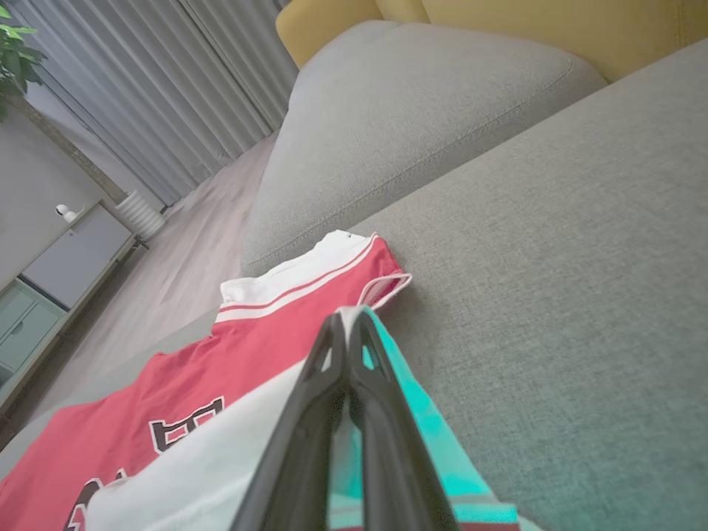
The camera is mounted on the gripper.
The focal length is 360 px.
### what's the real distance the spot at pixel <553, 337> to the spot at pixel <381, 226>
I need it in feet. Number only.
0.6

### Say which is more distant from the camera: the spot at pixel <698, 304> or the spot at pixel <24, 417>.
spot at pixel <24, 417>

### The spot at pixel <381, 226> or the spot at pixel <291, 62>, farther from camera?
spot at pixel <291, 62>

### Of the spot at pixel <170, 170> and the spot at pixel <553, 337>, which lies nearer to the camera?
spot at pixel <553, 337>

